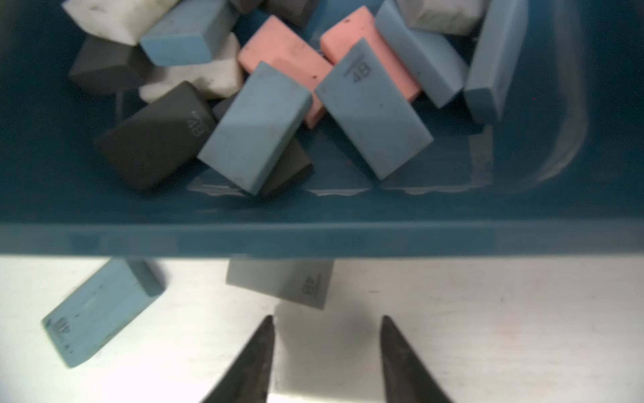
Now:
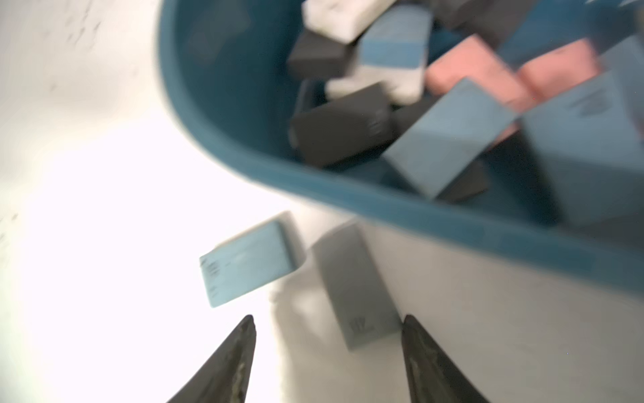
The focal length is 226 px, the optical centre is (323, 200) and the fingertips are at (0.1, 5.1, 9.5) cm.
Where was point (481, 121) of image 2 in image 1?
[280, 102]
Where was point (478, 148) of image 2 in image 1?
[282, 129]
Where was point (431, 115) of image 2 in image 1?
[235, 107]
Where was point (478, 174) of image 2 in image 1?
[298, 151]
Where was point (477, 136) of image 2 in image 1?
[279, 118]
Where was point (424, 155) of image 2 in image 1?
[235, 149]
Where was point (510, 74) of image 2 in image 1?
[312, 48]
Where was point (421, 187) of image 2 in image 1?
[237, 183]
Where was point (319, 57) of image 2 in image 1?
[103, 67]
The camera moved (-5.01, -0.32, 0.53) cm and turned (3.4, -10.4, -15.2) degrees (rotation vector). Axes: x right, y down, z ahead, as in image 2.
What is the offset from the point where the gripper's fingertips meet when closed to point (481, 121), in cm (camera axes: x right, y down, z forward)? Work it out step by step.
Same point in image 1: (280, 102)
Lens distortion: small
Without the rotation = (280, 102) rotated by (-3.4, 10.4, 15.2) degrees = (346, 116)
Shift in x = 346 - 481 = -135 px
Pixels from centre = 346 - 323 = 23 px
Depth = (focal length * move right - pixels from centre * move ahead) / shift = (226 * (-5.01) - 23 * 0.53) / (-135) = (-1132.26 - 12.19) / (-135) = -1144.45 / (-135) = 8.5 cm
Right of the camera ~ 5.9 cm
Down from the camera ~ -2.8 cm
Offset = (right, down, depth) - fingertips = (5.9, -2.8, 8.5) - (0.1, 5.1, 9.5) = (5.8, -7.9, -1.0) cm
Between the fingers? no
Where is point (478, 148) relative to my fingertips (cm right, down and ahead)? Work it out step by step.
Same point in image 1: (282, 129)
Lens distortion: small
Without the rotation = (282, 129) rotated by (-3.4, 10.4, 15.2) degrees = (341, 141)
Shift in x = 341 - 478 = -137 px
Pixels from centre = 341 - 323 = 18 px
Depth = (focal length * move right - pixels from centre * move ahead) / shift = (226 * (-5.01) - 18 * 0.53) / (-137) = (-1132.26 - 9.54) / (-137) = -1141.8 / (-137) = 8.3 cm
Right of the camera = (x - centre x) * depth / focal length = (478 - 323) * 8.3 / 226 = 5.7 cm
Down from the camera = (y - centre y) * depth / focal length = (148 - 200) * 8.3 / 226 = -1.9 cm
Offset = (right, down, depth) - fingertips = (5.7, -1.9, 8.3) - (0.1, 5.1, 9.5) = (5.6, -7.0, -1.2) cm
Between the fingers? no
